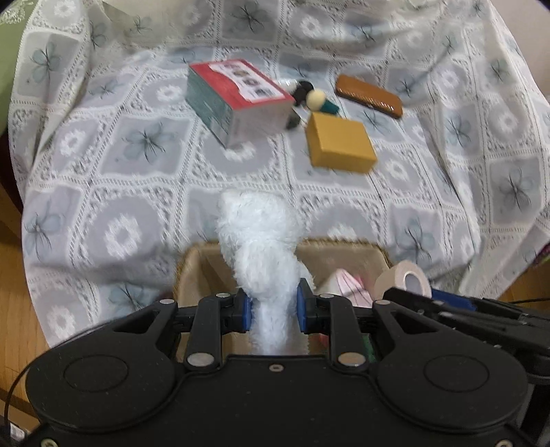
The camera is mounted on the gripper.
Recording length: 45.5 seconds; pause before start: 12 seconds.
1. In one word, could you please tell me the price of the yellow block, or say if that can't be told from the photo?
Unknown
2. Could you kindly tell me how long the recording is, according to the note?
45.5 seconds
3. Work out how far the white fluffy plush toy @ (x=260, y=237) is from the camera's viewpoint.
~12 centimetres.
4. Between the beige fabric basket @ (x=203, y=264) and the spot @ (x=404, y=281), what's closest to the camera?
The spot @ (x=404, y=281).
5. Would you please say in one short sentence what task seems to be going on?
A black gripper seems to be moving a white fluffy item into or out of a tan container.
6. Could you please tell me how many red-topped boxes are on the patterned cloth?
There is one red-topped box on the patterned cloth.
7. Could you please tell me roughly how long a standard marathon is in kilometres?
About 42.2 kilometres
